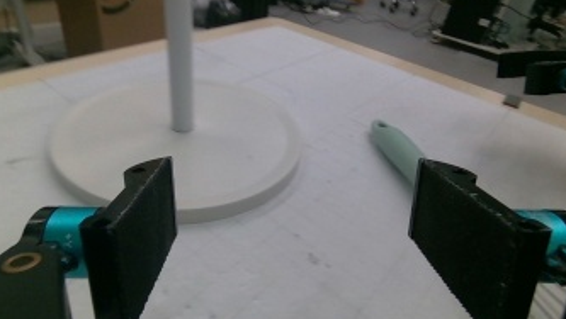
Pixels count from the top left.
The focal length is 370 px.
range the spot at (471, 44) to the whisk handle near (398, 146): 9.9ft
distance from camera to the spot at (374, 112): 1.4ft
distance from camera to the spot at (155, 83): 1.2ft
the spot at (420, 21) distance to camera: 11.4ft
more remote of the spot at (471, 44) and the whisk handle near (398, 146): the spot at (471, 44)
